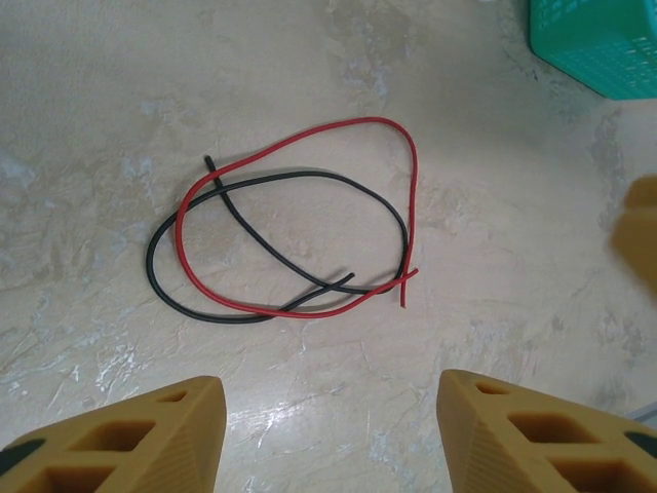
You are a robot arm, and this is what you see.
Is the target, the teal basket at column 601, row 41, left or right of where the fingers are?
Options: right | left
right
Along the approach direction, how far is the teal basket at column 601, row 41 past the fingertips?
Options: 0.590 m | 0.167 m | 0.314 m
0.314 m
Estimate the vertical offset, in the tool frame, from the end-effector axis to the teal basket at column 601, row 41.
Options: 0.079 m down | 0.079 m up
0.079 m up
